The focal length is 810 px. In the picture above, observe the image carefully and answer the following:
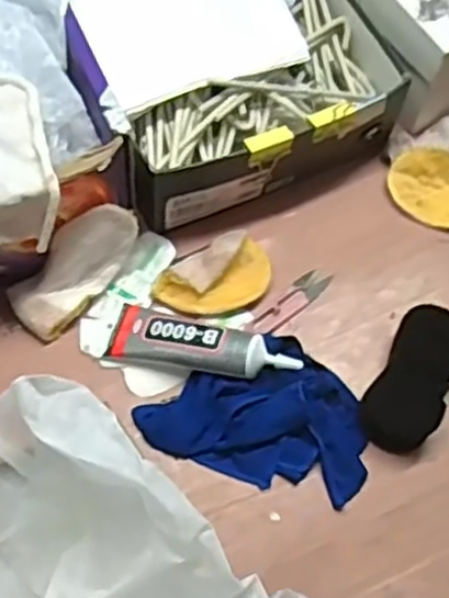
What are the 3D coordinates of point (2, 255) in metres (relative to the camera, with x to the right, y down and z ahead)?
(-0.189, -0.036, 0.686)

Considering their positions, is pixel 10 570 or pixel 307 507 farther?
pixel 307 507

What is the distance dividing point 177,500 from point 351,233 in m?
0.377

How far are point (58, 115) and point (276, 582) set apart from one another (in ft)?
1.334

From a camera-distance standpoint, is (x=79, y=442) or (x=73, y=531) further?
(x=73, y=531)

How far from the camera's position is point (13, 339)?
2.302 feet

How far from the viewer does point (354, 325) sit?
0.740 metres

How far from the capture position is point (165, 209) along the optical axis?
2.394 ft

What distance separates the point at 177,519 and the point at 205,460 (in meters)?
0.180

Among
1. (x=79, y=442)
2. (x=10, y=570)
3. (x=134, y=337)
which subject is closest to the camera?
(x=79, y=442)

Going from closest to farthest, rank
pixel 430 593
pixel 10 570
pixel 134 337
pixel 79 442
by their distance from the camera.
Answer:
pixel 79 442
pixel 10 570
pixel 430 593
pixel 134 337

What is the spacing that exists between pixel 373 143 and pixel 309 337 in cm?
20.1

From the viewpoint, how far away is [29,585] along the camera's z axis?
55.4 centimetres

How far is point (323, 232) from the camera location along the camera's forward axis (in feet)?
2.548

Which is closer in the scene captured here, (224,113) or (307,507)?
(307,507)

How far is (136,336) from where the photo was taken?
2.262 feet

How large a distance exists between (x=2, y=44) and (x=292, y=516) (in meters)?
0.455

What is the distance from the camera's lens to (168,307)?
2.375 feet

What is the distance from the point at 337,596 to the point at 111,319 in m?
0.304

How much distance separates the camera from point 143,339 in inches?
26.93

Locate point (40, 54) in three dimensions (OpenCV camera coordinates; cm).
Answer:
(-15.0, -19.7, 67.2)

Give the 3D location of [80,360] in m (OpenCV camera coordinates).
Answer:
(-0.126, 0.054, 0.697)

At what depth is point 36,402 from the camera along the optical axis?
0.486 metres
